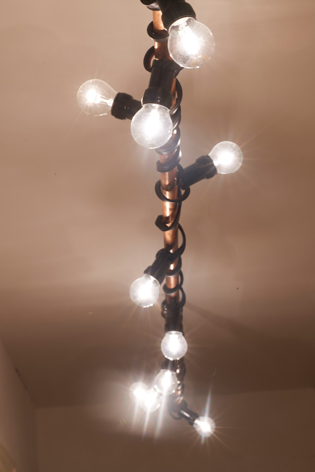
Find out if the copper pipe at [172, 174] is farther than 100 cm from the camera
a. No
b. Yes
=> a.
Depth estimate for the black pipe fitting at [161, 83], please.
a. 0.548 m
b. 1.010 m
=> a.
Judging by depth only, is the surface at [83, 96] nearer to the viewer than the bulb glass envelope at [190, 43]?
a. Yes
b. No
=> b.
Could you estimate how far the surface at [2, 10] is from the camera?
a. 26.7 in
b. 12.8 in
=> a.
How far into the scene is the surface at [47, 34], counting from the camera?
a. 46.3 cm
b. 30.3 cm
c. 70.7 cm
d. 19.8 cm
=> c.
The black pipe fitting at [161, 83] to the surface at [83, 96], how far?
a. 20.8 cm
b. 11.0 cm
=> b.
